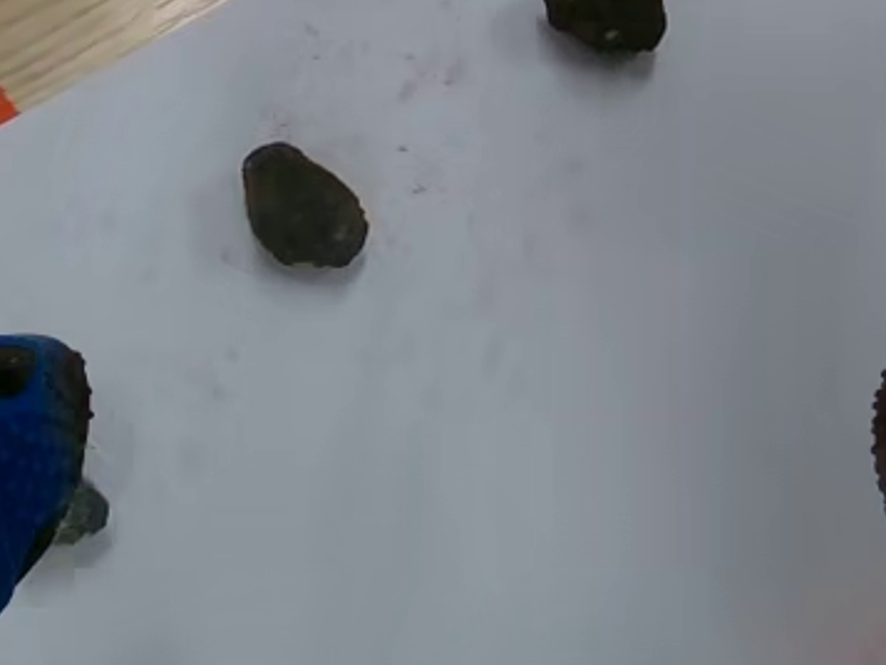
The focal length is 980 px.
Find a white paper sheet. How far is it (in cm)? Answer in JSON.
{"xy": [500, 554], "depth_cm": 21.2}
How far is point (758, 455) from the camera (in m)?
0.22
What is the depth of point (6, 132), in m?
0.21
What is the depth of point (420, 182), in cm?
22.0
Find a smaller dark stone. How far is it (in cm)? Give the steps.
Location: (306, 214)
Opposite edges: (244, 164), (353, 258)
Size in pixels = √((353 − 244)² + (258 − 164)²) = 144 px
Real size ≈ 2.9 cm
Depth = focal length × real size / size in pixels = 980 × 2.9 / 144 = 19.7 cm
